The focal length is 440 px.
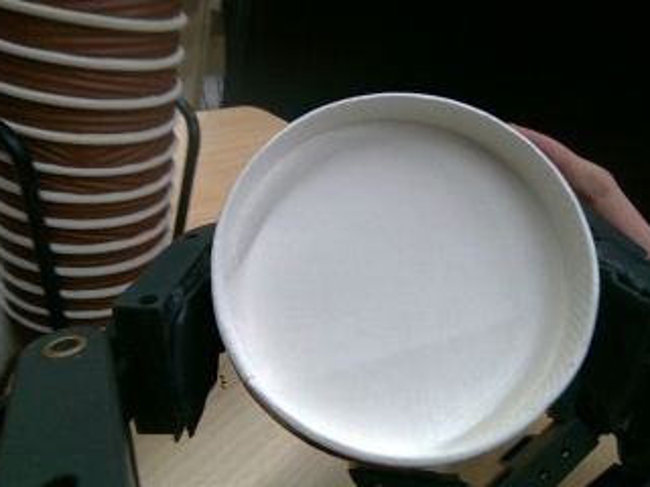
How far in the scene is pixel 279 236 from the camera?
89 mm

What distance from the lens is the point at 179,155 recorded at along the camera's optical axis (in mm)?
475

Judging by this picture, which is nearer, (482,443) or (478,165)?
(482,443)

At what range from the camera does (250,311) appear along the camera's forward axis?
0.09 metres

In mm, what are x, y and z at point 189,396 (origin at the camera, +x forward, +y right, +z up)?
(80, -24, -28)

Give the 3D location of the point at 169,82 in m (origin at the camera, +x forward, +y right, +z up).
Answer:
(0.206, -0.071, 0.075)

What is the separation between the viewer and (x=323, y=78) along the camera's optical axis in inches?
53.08

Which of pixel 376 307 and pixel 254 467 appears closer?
pixel 376 307

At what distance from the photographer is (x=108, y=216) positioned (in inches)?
8.18

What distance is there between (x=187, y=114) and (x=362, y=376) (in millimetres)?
193

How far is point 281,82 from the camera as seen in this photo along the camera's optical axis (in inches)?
58.47

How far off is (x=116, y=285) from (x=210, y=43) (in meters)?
1.82

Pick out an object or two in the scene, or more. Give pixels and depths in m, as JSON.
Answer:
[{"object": "white disc", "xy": [403, 279], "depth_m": 0.088}]

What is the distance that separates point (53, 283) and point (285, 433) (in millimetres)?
137

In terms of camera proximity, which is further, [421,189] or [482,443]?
[421,189]

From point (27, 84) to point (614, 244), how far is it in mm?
201

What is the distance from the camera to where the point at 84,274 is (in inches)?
8.60

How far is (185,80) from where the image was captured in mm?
1875
